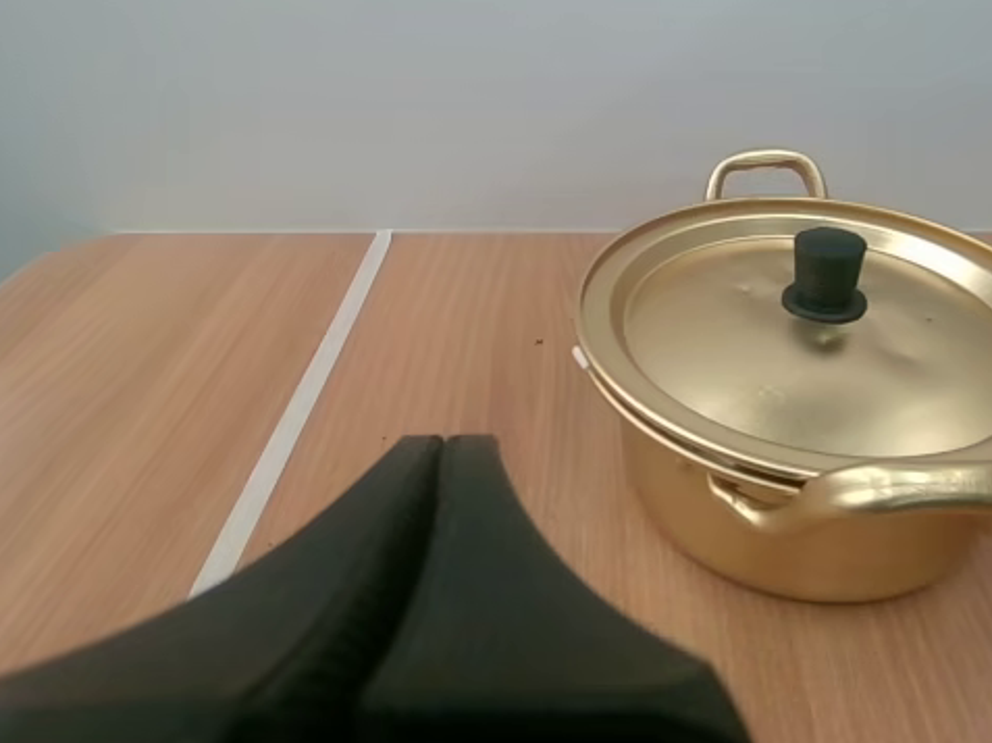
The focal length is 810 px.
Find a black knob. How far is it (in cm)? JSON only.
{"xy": [824, 294], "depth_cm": 26.7}
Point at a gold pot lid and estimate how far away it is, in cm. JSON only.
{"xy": [957, 359], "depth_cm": 25.5}
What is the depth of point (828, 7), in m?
0.420
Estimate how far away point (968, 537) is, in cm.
23.7
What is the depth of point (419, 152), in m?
0.480
